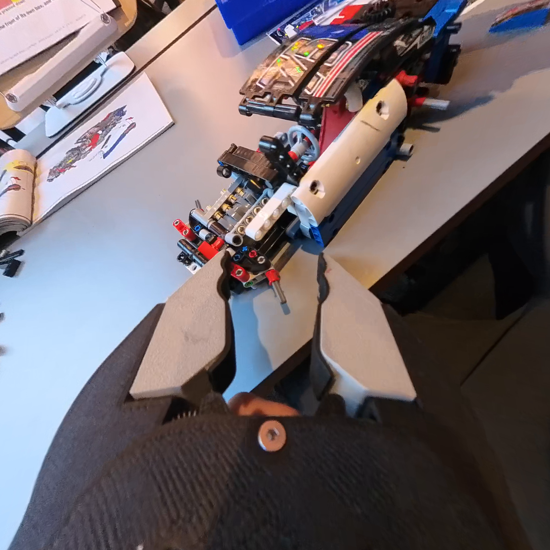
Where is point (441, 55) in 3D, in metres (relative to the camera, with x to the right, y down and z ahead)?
(0.114, -0.151, 0.159)

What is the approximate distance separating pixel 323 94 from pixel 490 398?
0.796ft

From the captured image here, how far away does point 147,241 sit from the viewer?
0.232 meters

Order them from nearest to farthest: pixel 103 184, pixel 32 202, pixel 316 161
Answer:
1. pixel 316 161
2. pixel 103 184
3. pixel 32 202

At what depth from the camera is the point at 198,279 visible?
10.5 cm

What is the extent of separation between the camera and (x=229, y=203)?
16.4 centimetres

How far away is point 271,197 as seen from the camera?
0.134 metres

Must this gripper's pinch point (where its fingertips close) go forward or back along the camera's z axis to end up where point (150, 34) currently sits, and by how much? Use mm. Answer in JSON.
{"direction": "forward", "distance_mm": 364}

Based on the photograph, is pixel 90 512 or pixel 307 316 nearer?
pixel 90 512

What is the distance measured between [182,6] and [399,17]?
625mm

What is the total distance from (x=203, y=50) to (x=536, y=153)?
1.520 ft

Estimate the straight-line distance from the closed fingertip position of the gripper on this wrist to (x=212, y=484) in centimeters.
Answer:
12.2

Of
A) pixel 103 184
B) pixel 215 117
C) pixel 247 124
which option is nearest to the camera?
pixel 247 124

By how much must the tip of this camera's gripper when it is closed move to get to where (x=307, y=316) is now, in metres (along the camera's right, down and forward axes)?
(0.021, 0.042, -0.004)

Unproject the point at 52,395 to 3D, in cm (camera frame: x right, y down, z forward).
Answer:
(-18.5, 10.0, 19.2)

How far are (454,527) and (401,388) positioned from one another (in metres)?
0.027

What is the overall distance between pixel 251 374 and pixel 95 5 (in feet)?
1.945

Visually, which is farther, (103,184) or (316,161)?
(103,184)

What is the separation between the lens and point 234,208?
0.160m

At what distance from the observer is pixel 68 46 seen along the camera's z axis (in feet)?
1.169

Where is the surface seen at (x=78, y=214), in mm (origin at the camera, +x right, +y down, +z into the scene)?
(-254, -78, 298)

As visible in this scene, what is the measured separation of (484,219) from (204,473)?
0.412 meters

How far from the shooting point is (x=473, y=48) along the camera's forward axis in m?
0.190

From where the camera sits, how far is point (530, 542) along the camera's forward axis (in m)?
0.144

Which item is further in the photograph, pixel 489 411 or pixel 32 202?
pixel 32 202

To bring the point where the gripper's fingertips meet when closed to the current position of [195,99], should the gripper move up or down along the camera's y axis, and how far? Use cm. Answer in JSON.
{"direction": "up", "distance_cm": 22.7}

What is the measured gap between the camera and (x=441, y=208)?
0.147 meters
